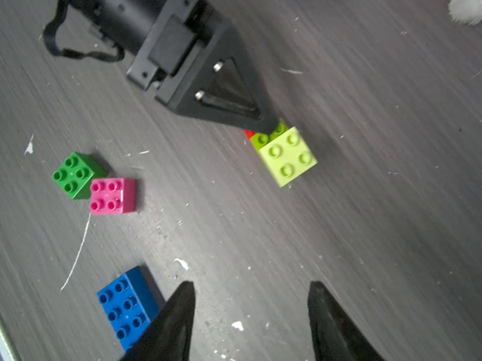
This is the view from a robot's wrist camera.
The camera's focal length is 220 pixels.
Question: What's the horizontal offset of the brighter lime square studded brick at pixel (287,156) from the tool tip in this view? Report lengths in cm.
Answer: right: 1.9 centimeters

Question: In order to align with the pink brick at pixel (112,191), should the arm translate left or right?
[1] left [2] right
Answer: [1]

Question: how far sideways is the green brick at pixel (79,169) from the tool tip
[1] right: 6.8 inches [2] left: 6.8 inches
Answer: [2]

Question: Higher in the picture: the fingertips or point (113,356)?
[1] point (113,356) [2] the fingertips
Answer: [2]

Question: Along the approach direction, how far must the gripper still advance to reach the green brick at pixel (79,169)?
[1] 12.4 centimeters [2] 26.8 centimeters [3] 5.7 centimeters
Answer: [1]

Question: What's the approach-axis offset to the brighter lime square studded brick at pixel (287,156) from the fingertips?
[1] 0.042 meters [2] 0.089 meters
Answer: [2]

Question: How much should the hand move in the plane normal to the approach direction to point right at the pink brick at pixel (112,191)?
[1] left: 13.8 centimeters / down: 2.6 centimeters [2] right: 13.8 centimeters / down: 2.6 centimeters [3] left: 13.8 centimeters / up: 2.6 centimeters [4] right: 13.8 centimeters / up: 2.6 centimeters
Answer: [1]

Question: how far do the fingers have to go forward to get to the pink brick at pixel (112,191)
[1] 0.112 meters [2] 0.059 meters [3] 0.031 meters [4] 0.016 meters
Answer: [1]

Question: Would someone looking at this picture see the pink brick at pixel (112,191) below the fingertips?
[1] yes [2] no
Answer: [2]

